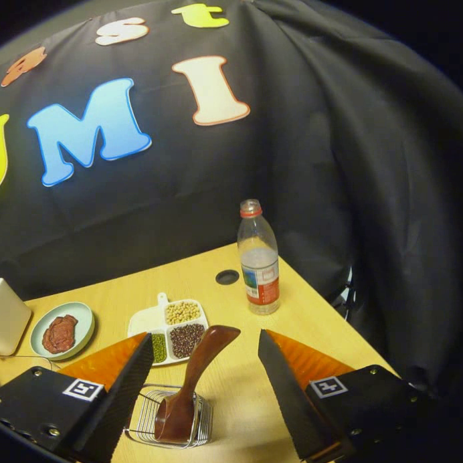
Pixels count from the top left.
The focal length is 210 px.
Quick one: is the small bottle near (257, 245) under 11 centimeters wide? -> Yes.
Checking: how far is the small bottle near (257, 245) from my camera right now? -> Depth: 27.7 centimeters.
